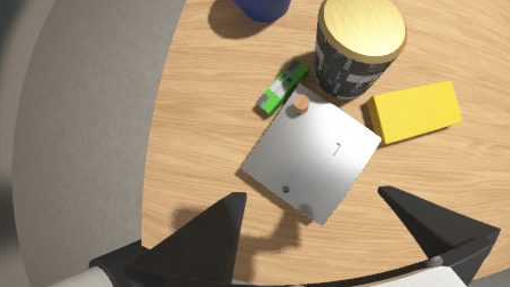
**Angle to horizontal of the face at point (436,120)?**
0 deg.

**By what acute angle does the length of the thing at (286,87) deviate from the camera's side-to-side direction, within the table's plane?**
48 deg.

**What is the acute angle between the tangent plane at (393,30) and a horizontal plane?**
0 deg.

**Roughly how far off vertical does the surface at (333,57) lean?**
0 deg.

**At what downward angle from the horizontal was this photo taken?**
77 deg.

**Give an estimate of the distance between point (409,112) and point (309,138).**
0.12m.

